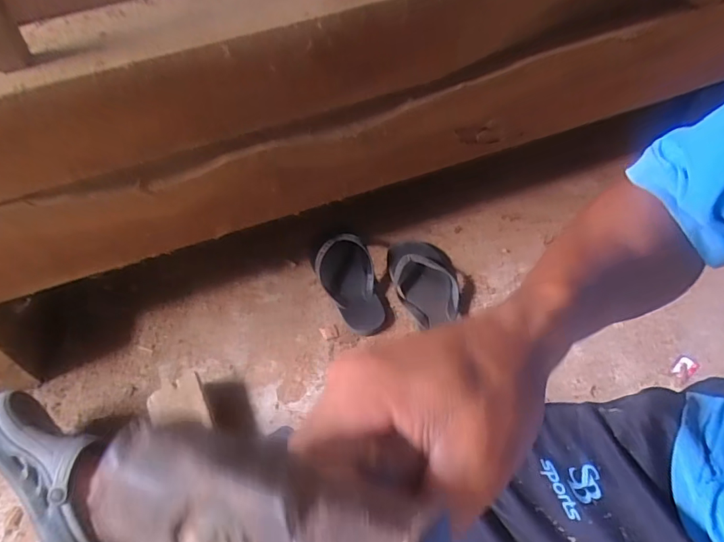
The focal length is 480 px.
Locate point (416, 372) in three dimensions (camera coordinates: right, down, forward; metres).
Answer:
(0.020, 0.038, 0.175)

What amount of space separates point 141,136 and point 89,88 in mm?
103

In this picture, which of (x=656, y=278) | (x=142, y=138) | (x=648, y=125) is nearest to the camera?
(x=656, y=278)

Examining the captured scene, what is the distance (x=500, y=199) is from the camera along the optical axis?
3.212 feet

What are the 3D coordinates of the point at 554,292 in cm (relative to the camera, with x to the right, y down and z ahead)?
(9.4, 1.1, 23.3)

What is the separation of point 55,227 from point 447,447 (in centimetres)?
69.3

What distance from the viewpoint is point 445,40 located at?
728mm

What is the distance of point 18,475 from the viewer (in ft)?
1.920

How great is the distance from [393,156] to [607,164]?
0.521 meters

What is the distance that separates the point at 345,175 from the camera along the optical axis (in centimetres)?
77.7

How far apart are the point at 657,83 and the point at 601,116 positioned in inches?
4.33

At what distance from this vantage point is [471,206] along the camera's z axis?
0.978 metres

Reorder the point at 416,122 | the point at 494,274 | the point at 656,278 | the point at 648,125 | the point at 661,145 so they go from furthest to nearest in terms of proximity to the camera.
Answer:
the point at 648,125 → the point at 494,274 → the point at 416,122 → the point at 661,145 → the point at 656,278

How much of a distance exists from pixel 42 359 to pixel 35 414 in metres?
0.289

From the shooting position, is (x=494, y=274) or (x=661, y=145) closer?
(x=661, y=145)

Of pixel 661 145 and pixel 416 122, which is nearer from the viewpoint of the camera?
pixel 661 145

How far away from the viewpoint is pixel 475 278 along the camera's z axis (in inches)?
34.36

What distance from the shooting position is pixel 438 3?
650 millimetres

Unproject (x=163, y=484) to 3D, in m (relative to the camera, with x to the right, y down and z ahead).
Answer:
(-0.051, 0.055, 0.118)

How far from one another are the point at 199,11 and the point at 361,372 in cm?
69.6

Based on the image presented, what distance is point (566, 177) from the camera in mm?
1002

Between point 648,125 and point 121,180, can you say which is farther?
point 648,125

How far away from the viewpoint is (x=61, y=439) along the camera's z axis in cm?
61.6
